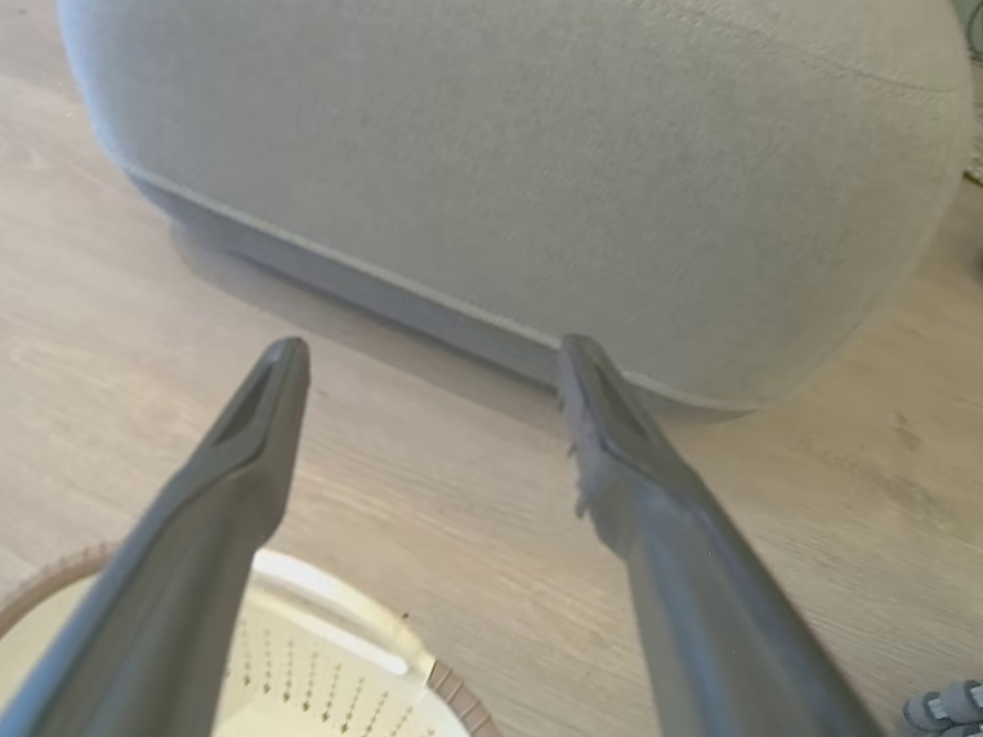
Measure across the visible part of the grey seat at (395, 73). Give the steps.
True size ≈ 55.5 cm
Endpoints: (58, 9), (957, 180)
Apparent size = √((957 − 58)² + (180 − 9)²) = 915 px
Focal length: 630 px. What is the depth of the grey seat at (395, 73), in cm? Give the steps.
Distance from the camera = focal length × true size ÷ apparent size = 630 × 55.5 ÷ 915 = 38.2 cm
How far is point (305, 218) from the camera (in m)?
0.458
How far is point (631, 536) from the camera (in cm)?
7.9
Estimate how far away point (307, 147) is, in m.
0.417
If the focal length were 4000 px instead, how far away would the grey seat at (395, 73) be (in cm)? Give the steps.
Distance from the camera = focal length × true size ÷ apparent size = 4000 × 55.5 ÷ 915 = 242.6 cm
